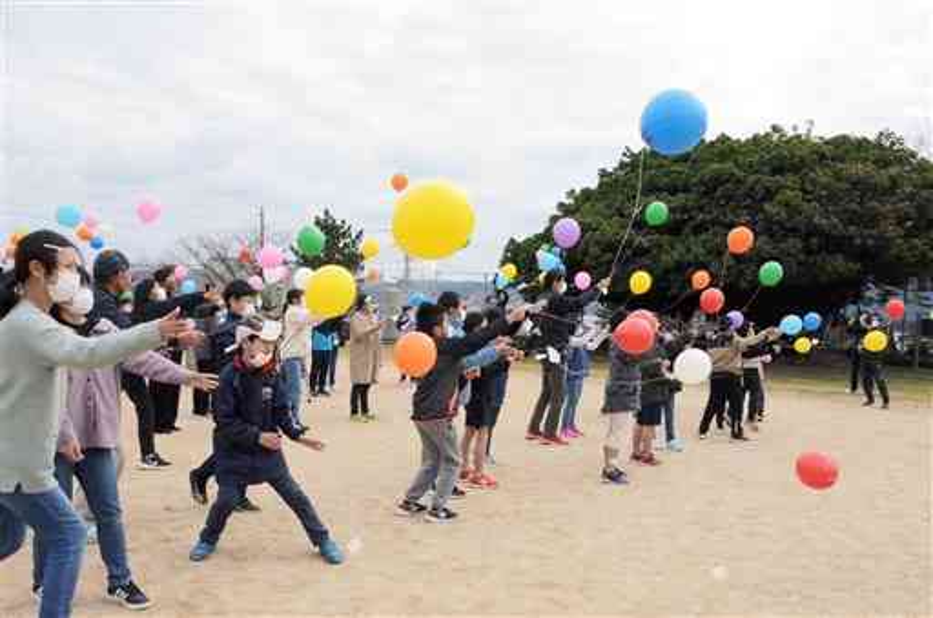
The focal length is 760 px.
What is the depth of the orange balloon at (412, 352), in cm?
491.0
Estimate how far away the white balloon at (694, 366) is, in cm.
624.2
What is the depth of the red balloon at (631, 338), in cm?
582.4
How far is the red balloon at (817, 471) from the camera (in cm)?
443.4
